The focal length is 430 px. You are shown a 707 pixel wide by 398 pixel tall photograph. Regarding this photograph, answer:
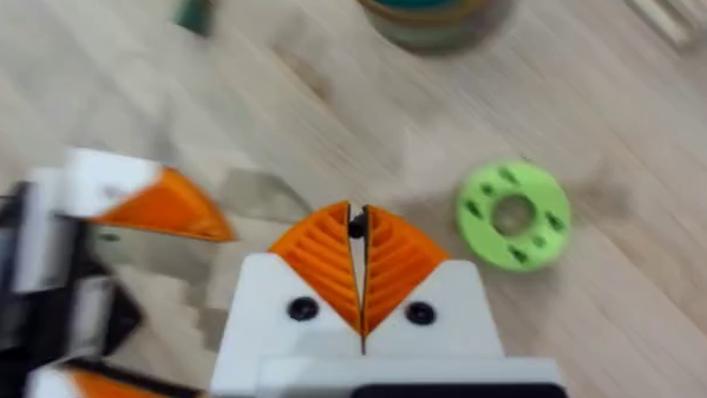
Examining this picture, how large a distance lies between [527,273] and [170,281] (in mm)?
345

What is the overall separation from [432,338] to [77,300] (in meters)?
0.244

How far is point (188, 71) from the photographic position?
1.410 ft

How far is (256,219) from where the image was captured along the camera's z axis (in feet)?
1.385

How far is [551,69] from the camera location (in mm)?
366

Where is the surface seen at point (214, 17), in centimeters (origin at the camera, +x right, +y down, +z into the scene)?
(-13.7, -17.9, 42.2)

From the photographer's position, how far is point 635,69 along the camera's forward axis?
35.5 centimetres

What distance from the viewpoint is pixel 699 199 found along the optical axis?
0.349m

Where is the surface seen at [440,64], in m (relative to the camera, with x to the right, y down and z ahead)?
(0.078, -0.120, 0.383)

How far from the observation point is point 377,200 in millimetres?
399

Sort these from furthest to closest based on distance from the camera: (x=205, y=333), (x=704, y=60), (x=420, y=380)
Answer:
(x=205, y=333) → (x=704, y=60) → (x=420, y=380)

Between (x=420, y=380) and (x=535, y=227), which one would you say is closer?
(x=420, y=380)

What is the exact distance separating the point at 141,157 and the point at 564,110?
0.408 m

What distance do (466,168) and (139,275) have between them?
1.138 feet

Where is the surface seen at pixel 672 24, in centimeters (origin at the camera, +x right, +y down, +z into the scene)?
(25.1, -13.8, 33.8)

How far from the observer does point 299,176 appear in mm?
412

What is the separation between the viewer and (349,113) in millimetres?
401

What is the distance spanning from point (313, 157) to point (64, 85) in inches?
11.33

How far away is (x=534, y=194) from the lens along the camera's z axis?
35.3 centimetres

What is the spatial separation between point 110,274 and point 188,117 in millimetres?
188

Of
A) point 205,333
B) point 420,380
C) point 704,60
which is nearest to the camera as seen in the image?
point 420,380

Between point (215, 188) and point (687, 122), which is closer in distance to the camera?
point (687, 122)

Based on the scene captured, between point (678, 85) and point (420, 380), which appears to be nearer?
point (420, 380)
